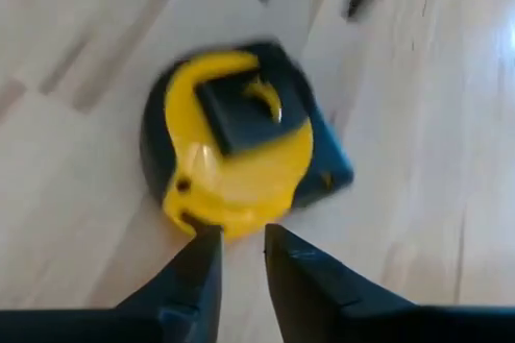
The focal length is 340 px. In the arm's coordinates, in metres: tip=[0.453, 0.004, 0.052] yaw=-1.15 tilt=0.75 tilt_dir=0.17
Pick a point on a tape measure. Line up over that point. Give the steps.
Tape measure: at (233, 138)
Going straight down, the gripper lands at: (207, 261)
Gap right in the picture ≈ -0.004 m
Gap up in the picture ≈ 0.036 m
Picture right, in the arm's axes = (cos(yaw), sin(yaw)) = (cos(-1.15), sin(-1.15)) = (0.408, -0.913)
Picture up, in the arm's axes = (-sin(yaw), cos(yaw)) = (0.913, 0.408)
Move = gap right * picture right + gap up * picture up = -0.004 * (0.408, -0.913) + 0.036 * (0.913, 0.408) = (0.031, 0.018) m
Goal = tip + move = (0.453, 0.004) + (0.031, 0.018) = (0.484, 0.022) m
Distance to move = sqrt(0.031^2 + 0.018^2) = 0.036 m
Lined up already (within 0.02 m)? 0.036 >= 0.02, so no
